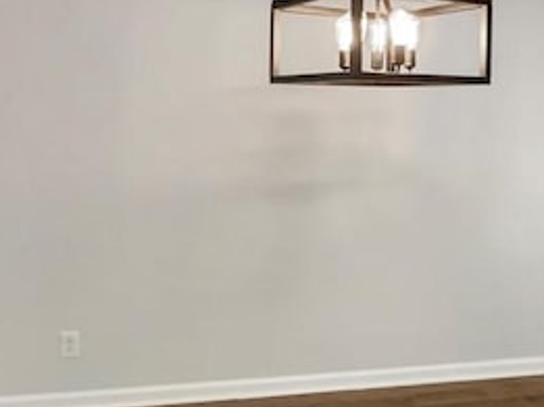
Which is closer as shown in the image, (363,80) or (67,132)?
(363,80)

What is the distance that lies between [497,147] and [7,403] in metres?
3.05

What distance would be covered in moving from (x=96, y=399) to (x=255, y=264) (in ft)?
3.65

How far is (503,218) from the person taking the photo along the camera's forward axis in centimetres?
469

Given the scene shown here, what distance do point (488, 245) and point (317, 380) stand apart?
4.18 ft

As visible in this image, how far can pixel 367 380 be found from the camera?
4.61 meters

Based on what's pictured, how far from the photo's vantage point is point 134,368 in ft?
14.6

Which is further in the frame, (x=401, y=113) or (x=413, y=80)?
(x=401, y=113)

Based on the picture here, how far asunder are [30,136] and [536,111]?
282 centimetres

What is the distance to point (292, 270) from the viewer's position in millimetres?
4524

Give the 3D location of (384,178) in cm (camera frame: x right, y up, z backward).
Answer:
(64, 14, -458)

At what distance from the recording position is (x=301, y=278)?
4.53 metres

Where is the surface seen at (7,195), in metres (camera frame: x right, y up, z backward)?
(-1.35, 0.04, -4.30)

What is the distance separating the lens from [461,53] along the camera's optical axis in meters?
4.63

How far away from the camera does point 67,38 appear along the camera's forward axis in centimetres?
432

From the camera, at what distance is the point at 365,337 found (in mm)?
4615

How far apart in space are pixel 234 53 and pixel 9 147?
1257mm

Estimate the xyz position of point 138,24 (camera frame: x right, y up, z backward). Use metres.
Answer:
(-0.68, 0.93, -4.36)

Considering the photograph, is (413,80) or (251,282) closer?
(413,80)

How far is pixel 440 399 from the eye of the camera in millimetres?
4399

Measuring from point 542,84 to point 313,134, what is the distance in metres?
1.41
